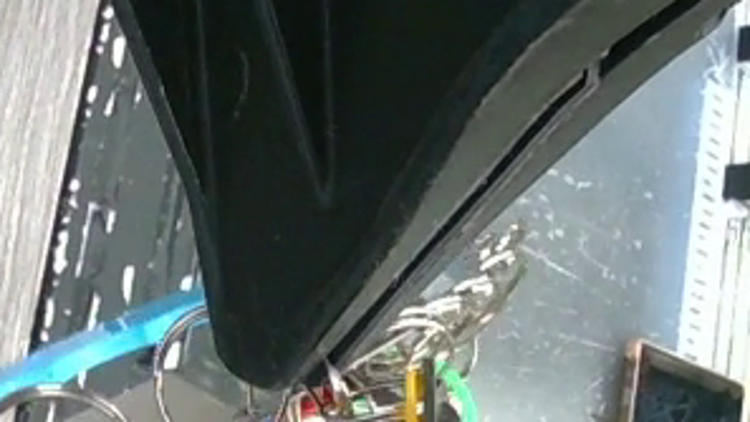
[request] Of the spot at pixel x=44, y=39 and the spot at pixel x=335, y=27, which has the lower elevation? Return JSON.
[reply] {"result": "spot at pixel x=44, y=39"}
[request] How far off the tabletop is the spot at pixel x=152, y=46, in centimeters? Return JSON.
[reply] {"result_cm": 25.2}
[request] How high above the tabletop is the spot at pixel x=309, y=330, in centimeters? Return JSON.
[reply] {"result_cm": 25.9}
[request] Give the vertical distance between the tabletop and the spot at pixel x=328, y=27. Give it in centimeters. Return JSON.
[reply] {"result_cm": 27.4}
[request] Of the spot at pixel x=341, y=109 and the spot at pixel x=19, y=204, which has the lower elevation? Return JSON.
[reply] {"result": "spot at pixel x=19, y=204"}
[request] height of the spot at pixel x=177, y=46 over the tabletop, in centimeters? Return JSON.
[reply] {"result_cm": 25.2}
